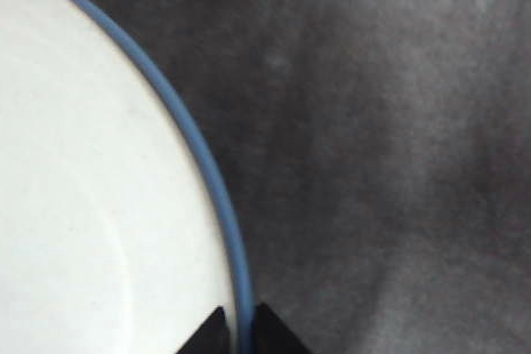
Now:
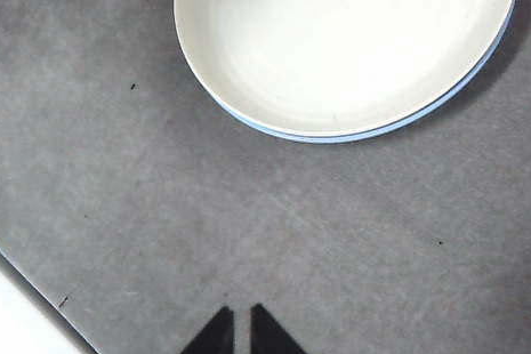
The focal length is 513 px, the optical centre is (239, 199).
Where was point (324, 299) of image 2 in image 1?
out of view
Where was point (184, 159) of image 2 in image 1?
out of view
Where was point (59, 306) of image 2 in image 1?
out of view
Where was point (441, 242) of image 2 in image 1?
out of view
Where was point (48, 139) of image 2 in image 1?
out of view
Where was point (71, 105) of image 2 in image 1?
out of view
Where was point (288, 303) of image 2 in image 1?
out of view
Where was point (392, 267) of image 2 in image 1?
out of view
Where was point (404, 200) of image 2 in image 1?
out of view
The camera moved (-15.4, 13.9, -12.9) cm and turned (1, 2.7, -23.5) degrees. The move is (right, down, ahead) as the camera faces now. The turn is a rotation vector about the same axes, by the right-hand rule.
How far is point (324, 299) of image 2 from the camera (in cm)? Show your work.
In image 1: out of view, so can't triangulate
Depth by eye ≈ 29.4 cm
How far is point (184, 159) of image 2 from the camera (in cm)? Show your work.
In image 1: out of view, so can't triangulate
Depth by eye ≈ 34.5 cm
